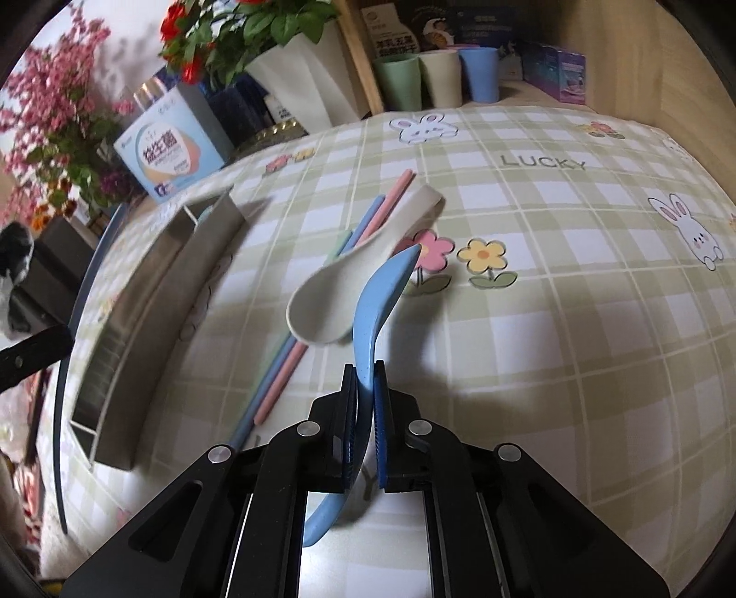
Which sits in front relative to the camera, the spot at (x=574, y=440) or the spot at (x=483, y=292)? The spot at (x=574, y=440).
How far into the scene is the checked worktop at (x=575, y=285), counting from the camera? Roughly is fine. Approximately 0.13 meters.
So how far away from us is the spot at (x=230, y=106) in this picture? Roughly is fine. Approximately 0.50 meters.
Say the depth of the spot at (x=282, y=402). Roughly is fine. Approximately 0.14 meters.
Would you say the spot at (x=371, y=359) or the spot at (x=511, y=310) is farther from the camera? The spot at (x=511, y=310).
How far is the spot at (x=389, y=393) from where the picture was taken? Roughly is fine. Approximately 0.10 meters.
